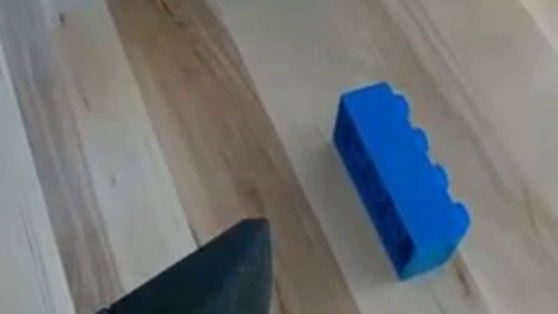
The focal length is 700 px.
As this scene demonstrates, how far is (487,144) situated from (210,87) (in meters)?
0.12

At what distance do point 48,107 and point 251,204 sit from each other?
0.09 m

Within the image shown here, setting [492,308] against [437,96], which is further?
[437,96]

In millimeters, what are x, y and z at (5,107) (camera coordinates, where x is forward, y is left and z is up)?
(282, 103, 19)

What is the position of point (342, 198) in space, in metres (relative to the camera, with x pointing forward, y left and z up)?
(0.266, -0.025, -0.015)

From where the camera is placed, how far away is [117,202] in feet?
0.87

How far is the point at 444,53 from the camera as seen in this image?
11.84 inches

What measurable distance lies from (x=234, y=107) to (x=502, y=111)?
11.2 cm

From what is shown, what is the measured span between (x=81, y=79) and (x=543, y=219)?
0.625 ft

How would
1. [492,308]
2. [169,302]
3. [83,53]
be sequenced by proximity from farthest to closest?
[83,53] → [492,308] → [169,302]

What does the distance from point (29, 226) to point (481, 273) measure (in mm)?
162

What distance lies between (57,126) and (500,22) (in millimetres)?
194

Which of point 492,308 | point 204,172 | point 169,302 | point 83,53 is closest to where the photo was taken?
point 169,302

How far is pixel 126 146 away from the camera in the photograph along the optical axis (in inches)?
10.82

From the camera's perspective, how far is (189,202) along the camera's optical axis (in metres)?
0.27

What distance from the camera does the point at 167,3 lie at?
1.016 ft

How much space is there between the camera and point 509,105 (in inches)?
11.38

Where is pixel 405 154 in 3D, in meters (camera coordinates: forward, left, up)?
(0.242, -0.045, 0.001)

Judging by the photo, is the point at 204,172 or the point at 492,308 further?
the point at 204,172

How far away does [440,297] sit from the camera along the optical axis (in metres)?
0.25

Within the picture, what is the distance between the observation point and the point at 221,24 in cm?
30.5

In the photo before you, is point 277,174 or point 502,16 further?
point 502,16

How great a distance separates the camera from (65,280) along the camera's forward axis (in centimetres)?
25.0
